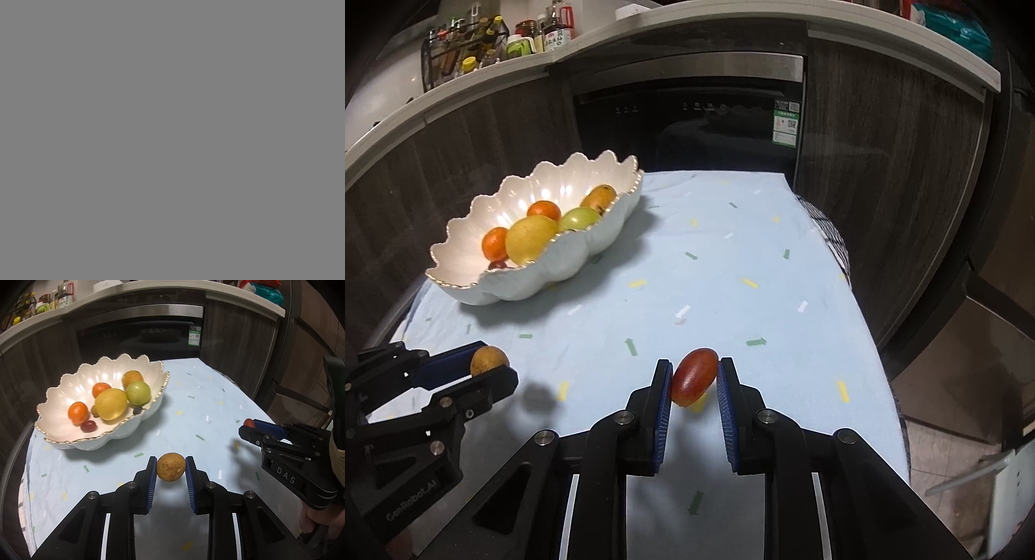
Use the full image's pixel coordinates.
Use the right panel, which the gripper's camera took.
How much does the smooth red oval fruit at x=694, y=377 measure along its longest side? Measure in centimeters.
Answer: 3.0 centimeters
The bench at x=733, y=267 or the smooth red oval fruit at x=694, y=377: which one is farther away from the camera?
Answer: the bench
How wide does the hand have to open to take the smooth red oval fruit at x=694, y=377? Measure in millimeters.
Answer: 17 millimeters
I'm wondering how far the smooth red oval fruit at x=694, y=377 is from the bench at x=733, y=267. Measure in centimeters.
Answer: 14.5 centimeters
